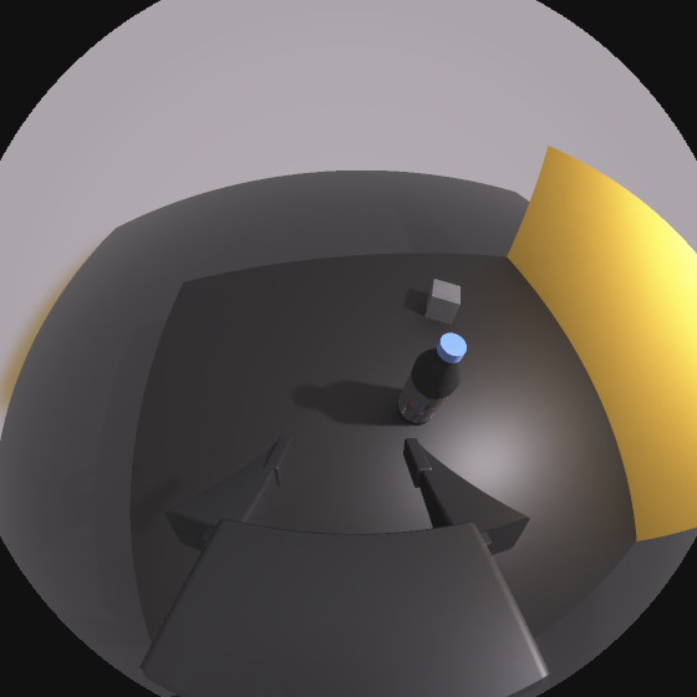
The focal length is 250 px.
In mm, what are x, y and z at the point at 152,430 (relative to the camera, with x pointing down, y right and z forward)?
(151, -362, 336)

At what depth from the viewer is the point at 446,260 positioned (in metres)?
0.625

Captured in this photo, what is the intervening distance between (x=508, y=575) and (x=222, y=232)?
3056mm

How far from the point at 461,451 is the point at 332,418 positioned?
21.0cm

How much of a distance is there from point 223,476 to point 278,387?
0.174 metres

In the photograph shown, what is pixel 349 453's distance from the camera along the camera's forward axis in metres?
0.338

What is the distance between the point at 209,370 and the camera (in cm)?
41.5

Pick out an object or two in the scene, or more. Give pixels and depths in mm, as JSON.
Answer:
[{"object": "bottle", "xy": [432, 380], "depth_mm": 261}, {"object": "cube", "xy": [443, 301], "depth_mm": 447}]

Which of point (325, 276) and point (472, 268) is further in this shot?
point (472, 268)

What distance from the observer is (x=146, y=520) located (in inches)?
9.39

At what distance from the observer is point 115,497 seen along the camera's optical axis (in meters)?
0.742

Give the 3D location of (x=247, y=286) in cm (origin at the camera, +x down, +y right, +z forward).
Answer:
(-14.9, -24.6, 55.0)

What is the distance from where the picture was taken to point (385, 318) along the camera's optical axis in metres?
0.491

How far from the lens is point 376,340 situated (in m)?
0.458

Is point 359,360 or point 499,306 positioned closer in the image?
point 359,360

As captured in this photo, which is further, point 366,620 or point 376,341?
point 376,341

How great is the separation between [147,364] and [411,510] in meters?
1.733

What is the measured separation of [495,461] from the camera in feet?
1.050
